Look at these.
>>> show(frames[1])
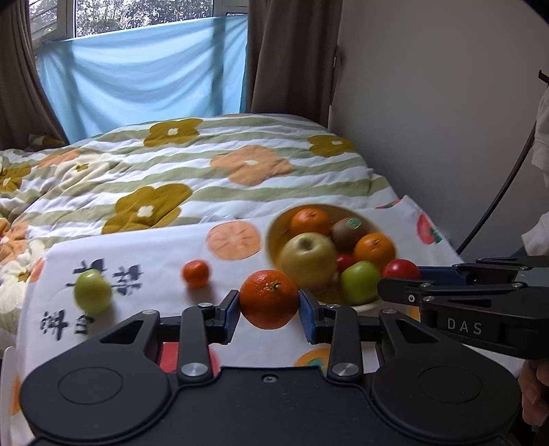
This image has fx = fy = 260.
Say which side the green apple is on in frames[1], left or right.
left
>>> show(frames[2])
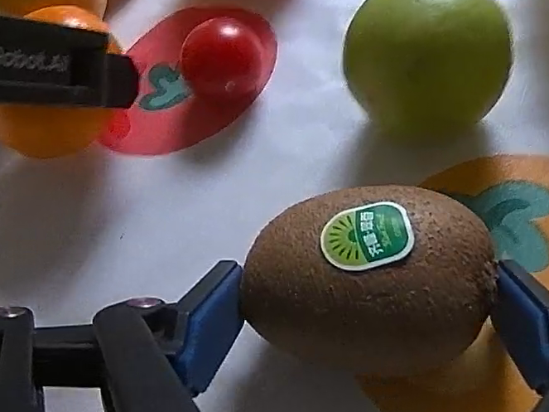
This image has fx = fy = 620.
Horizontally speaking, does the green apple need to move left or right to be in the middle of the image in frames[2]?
left
